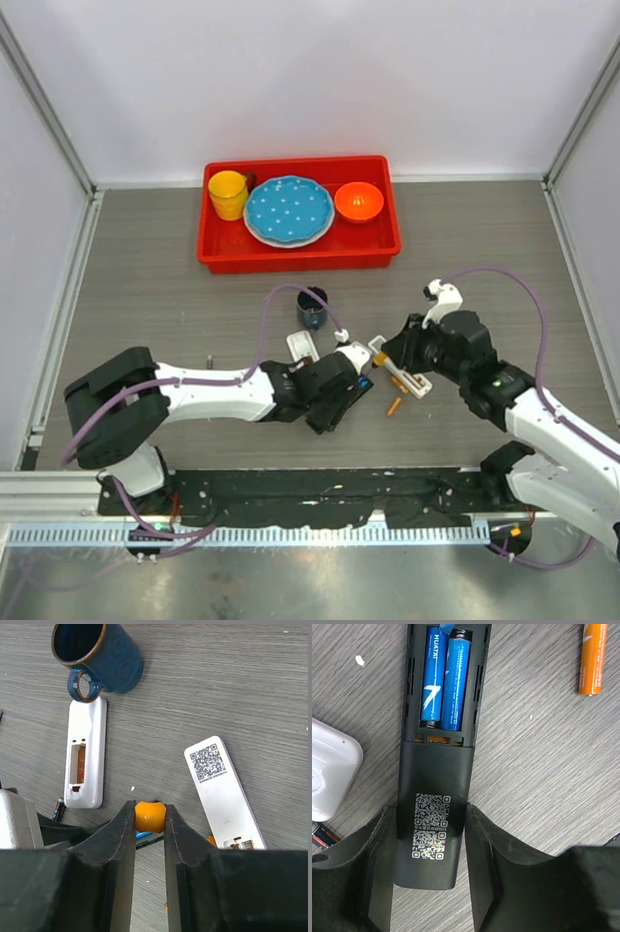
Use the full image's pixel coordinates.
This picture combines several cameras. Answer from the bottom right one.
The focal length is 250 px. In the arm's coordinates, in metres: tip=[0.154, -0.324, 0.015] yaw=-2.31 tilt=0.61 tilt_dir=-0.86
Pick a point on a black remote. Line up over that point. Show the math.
Black remote: at (437, 764)
Spot straight below the gripper: (430, 806)
Offset right in the image ≈ 0.002 m
Offset up in the image ≈ 0.030 m
Image right, in the arm's axes = (cos(yaw), sin(yaw)) = (cos(-2.31), sin(-2.31)) = (-0.674, -0.739)
Image up, in the arm's axes = (-sin(yaw), cos(yaw)) = (0.739, -0.674)
Move = offset right × image right + offset up × image up = 0.002 × (-0.674, -0.739) + 0.030 × (0.739, -0.674) = (0.021, -0.022) m
Goal = tip + move = (0.154, -0.324) + (0.021, -0.022) = (0.175, -0.346) m
Distance to move = √(0.021² + (-0.022)²) = 0.030 m
Lined up already (within 0.02 m)? 0.030 ≥ 0.02, so no
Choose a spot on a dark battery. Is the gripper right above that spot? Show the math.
Dark battery: at (321, 836)
Spot straight below the gripper: (430, 806)
Offset right in the image ≈ -0.064 m
Offset up in the image ≈ -0.014 m
Image right, in the arm's axes = (cos(yaw), sin(yaw)) = (cos(-2.31), sin(-2.31)) = (-0.674, -0.739)
Image up, in the arm's axes = (-sin(yaw), cos(yaw)) = (0.739, -0.674)
Move = offset right × image right + offset up × image up = -0.064 × (-0.674, -0.739) + (-0.014) × (0.739, -0.674) = (0.033, 0.057) m
Goal = tip + move = (0.154, -0.324) + (0.033, 0.057) = (0.187, -0.267) m
Distance to move = √(0.033² + 0.057²) = 0.066 m
Lined up (within 0.02 m)? 0.066 ≥ 0.02, so no
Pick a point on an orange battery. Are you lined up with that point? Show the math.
Orange battery: at (594, 659)
Spot straight below the gripper: (430, 806)
Offset right in the image ≈ 0.084 m
Offset up in the image ≈ 0.083 m
Image right, in the arm's axes = (cos(yaw), sin(yaw)) = (cos(-2.31), sin(-2.31)) = (-0.674, -0.739)
Image up, in the arm's axes = (-sin(yaw), cos(yaw)) = (0.739, -0.674)
Move = offset right × image right + offset up × image up = 0.084 × (-0.674, -0.739) + 0.083 × (0.739, -0.674) = (0.005, -0.118) m
Goal = tip + move = (0.154, -0.324) + (0.005, -0.118) = (0.159, -0.442) m
Distance to move = √(0.005² + (-0.118)²) = 0.118 m
Lined up (within 0.02 m)? 0.118 ≥ 0.02, so no
